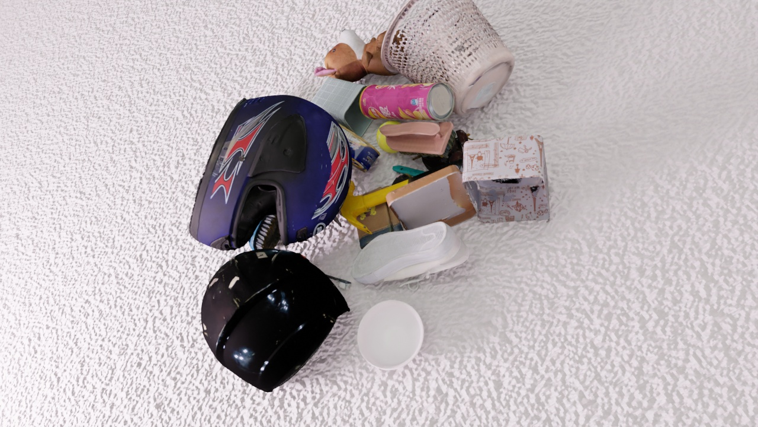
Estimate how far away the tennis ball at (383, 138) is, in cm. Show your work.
Edge pixels: (389, 120), (389, 153)
Actual span across the line of sight ≈ 6.7 cm
Span in the image = 153 - 120 = 33 px
Focal length ≈ 540 px
Depth = focal length · actual span / span in the image = 540 · 6.7 / 33 = 109.6 cm
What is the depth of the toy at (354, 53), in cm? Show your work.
Edge pixels: (314, 73), (382, 62)
Actual span across the line of sight ≈ 15.2 cm
Span in the image = √((382 - 314)² + (73 - 62)²) = 69 px
Depth = focal length · actual span / span in the image = 540 · 15.2 / 69 = 119.0 cm
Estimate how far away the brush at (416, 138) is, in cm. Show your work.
Edge pixels: (379, 129), (452, 131)
Actual span across the line of sight ≈ 13.7 cm
Span in the image = √((452 - 379)² + (131 - 129)²) = 73 px
Depth = focal length · actual span / span in the image = 540 · 13.7 / 73 = 101.3 cm
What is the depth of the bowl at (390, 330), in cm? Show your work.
Edge pixels: (389, 299), (389, 370)
Actual span across the line of sight ≈ 12.2 cm
Span in the image = 370 - 299 = 71 px
Depth = focal length · actual span / span in the image = 540 · 12.2 / 71 = 92.8 cm
